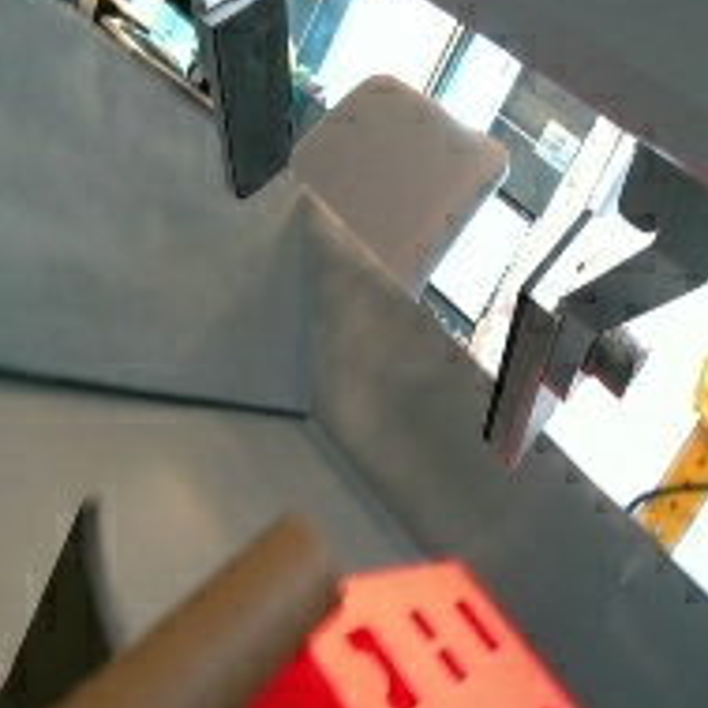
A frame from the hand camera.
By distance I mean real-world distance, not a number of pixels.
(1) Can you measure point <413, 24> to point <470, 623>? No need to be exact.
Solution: About 436 cm.
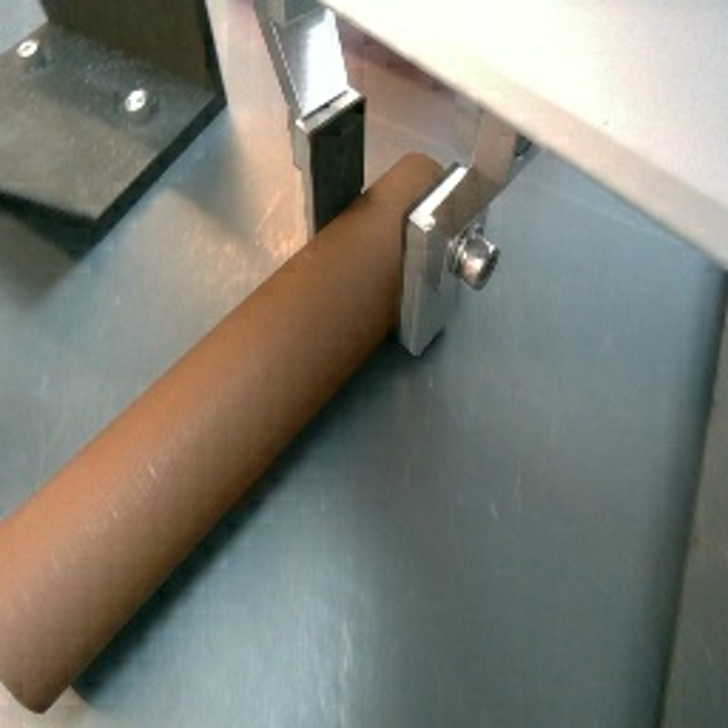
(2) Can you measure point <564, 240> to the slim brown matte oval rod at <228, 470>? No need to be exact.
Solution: About 13 cm.
